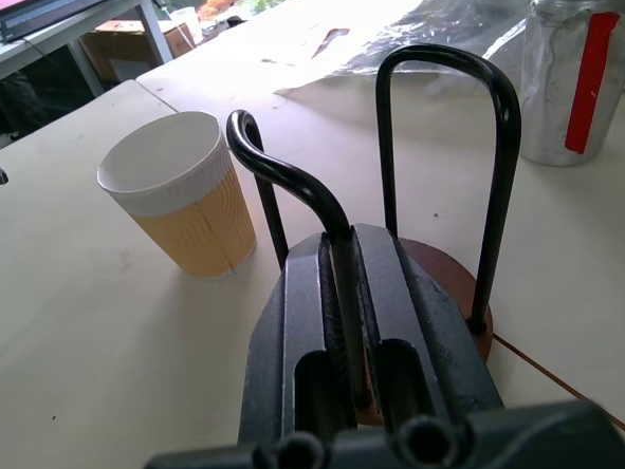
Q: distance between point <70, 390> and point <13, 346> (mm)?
64
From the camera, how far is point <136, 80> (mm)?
547
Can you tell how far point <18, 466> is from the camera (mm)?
191
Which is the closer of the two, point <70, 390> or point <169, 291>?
point <70, 390>
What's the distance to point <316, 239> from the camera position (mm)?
92
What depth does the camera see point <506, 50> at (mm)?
278
